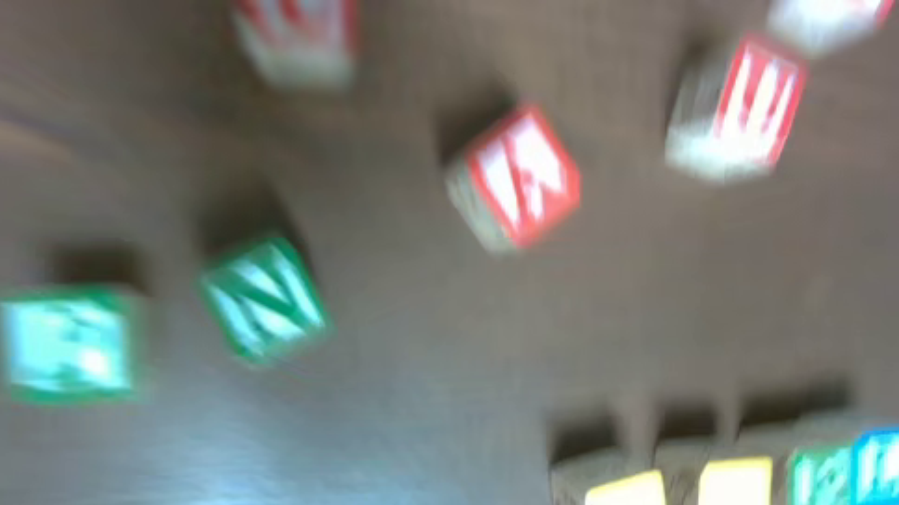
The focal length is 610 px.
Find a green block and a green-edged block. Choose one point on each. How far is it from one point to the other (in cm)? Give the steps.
Green block: pixel (821, 465), depth ≈ 23.4 cm
Green-edged block: pixel (260, 288), depth ≈ 17.9 cm
Offset across the image ≈ 21.3 cm
Depth offset = 23.4 - 17.9 = 5.5 cm
Total distance = √(offset across the image² + depth offset²) = √(21.3² + 5.5²) = 22.0 cm
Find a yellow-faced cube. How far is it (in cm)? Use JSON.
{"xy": [734, 479], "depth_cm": 22.5}
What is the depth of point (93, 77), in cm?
19.1
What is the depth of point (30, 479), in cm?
19.6
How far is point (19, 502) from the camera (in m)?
0.195
